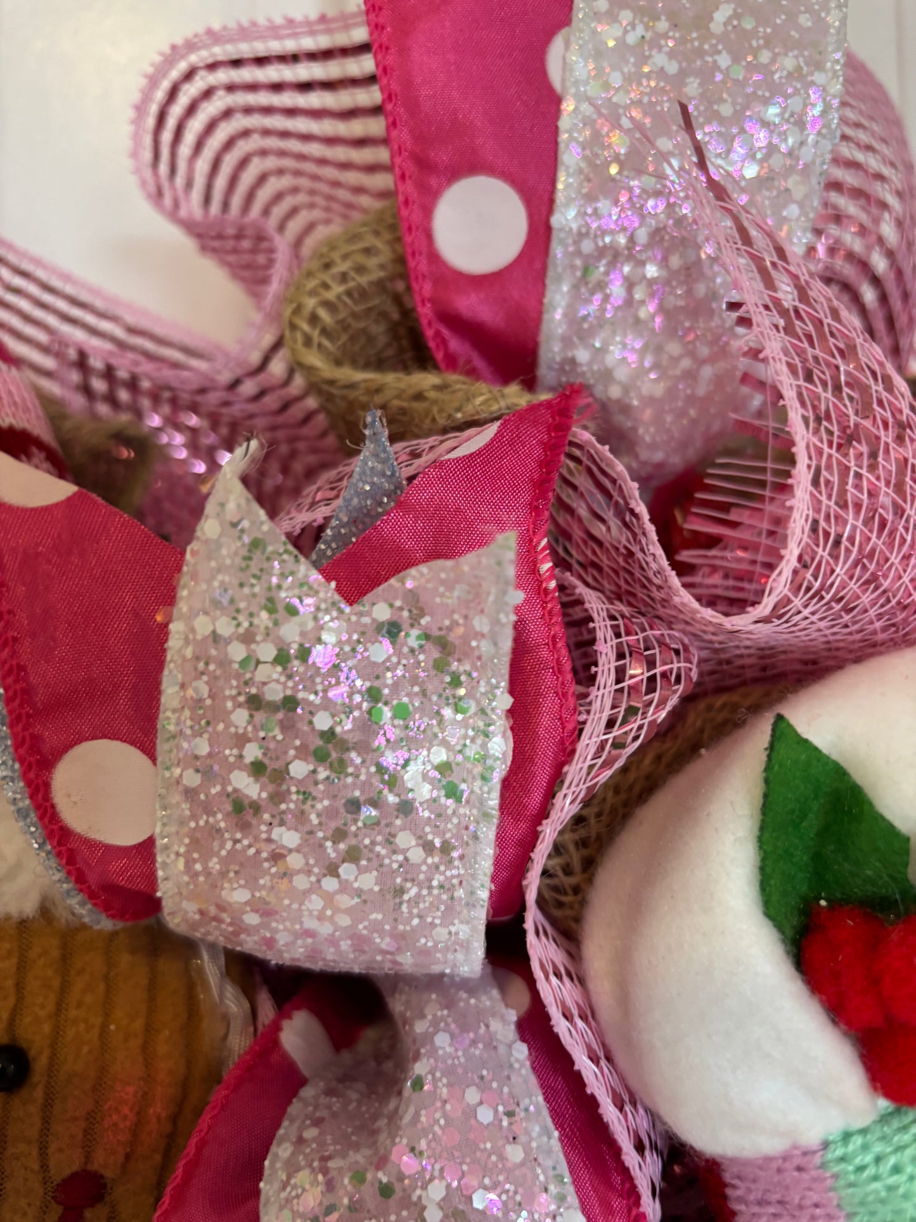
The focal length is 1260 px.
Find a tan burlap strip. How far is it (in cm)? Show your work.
Pixel: (378, 342)
Edges: (316, 254), (441, 433)
Apparent span = √((441 - 316)² + (433 - 254)²) = 218 px
Actual span ≈ 5.1 cm
Distance = focal length · actual span / apparent span = 1260 · 5.1 / 218 = 29.5 cm
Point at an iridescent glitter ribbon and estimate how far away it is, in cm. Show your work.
Pixel: (333, 753)
Edges: (241, 456), (358, 969)
Apparent span = √((358 - 241)² + (969 - 456)²) = 526 px
Actual span ≈ 9.5 cm
Distance = focal length · actual span / apparent span = 1260 · 9.5 / 526 = 22.8 cm
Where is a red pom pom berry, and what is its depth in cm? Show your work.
Pixel: (845, 964)
Edges: (833, 907), (859, 1033)
Apparent span = √((859 - 833)² + (1033 - 907)²) = 129 px
Actual span ≈ 2.2 cm
Distance = focal length · actual span / apparent span = 1260 · 2.2 / 129 = 21.5 cm
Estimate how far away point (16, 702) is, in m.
0.242
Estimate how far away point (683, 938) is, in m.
0.229
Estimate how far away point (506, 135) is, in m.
0.272
